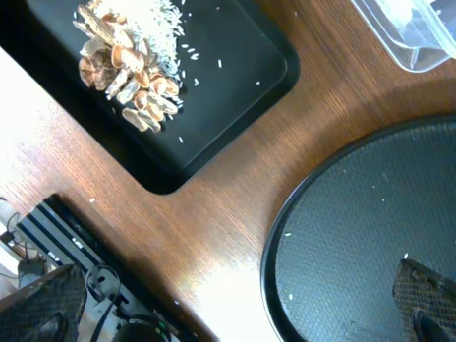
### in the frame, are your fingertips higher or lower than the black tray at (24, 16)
lower

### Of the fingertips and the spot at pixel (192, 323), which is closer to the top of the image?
the fingertips

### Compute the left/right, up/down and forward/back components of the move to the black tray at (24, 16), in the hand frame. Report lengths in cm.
left: 21.4 cm; up: 6.8 cm; forward: 27.1 cm

